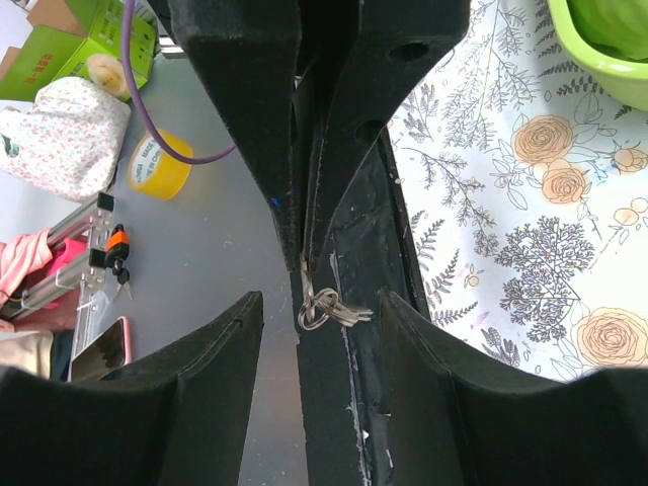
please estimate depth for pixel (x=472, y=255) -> 298 mm from the camera.
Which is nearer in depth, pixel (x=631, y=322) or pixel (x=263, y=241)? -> That's pixel (x=631, y=322).
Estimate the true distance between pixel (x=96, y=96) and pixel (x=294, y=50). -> About 755 mm.
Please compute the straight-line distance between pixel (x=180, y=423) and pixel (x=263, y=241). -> The distance is about 377 mm.
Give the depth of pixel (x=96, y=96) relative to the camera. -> Depth: 680 mm.
